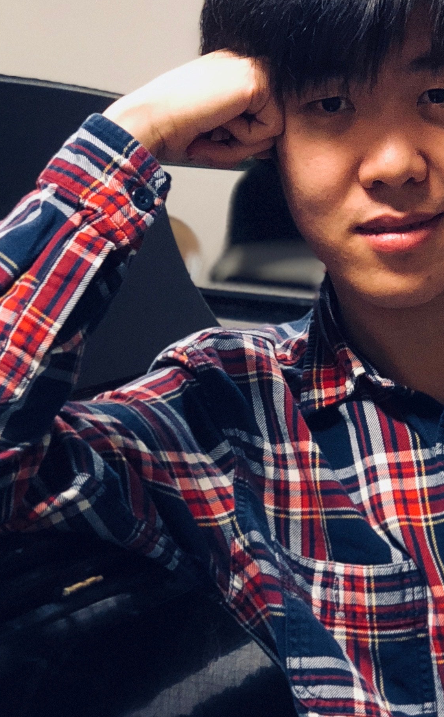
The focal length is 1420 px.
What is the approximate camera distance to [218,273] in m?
2.94

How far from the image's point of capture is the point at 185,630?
117 centimetres

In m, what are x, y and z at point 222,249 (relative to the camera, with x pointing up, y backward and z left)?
(0.28, -3.73, 0.00)

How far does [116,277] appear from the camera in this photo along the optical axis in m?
1.12

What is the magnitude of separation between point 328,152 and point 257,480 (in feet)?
0.88

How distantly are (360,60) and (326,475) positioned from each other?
1.05 ft

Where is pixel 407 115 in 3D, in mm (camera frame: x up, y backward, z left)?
(180, -1079, -139)

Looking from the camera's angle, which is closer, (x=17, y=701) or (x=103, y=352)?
(x=17, y=701)

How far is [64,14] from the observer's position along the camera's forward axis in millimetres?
4751

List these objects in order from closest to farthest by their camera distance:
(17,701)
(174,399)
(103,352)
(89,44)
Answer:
(17,701)
(174,399)
(103,352)
(89,44)

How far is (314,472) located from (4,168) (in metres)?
0.64

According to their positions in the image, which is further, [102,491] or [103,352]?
[103,352]

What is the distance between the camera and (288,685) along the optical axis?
121 cm

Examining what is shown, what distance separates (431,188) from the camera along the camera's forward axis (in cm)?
107

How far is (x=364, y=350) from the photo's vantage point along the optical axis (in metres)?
1.19

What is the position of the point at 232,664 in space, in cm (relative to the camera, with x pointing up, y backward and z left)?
(-27, -123, -1)

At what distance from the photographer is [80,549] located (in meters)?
1.13

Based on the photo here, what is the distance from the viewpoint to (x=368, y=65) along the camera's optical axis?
3.51 feet

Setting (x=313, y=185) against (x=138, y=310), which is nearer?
(x=313, y=185)

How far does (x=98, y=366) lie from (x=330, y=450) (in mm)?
551

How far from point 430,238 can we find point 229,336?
20 centimetres

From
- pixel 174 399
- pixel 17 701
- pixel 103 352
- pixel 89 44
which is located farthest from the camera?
pixel 89 44

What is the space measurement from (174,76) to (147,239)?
578 millimetres
